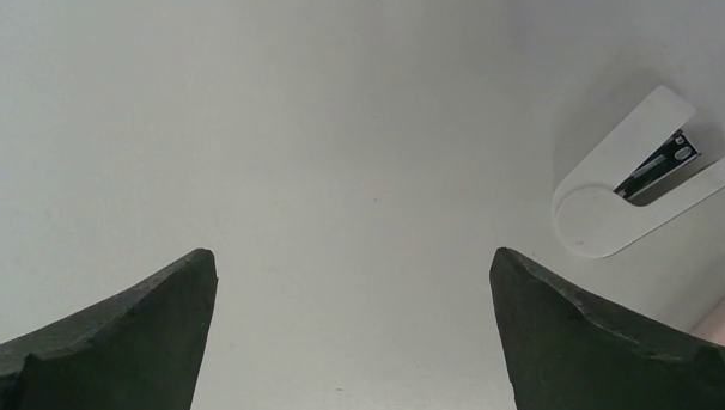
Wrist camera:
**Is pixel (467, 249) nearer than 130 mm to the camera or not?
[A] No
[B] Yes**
[A] No

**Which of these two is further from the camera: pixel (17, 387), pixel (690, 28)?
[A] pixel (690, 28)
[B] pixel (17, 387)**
[A] pixel (690, 28)

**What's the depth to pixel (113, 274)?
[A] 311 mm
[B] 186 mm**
[A] 311 mm

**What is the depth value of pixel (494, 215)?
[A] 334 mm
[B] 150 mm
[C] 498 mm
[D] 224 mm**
[D] 224 mm

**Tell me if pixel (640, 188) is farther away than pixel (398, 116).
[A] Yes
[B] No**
[B] No

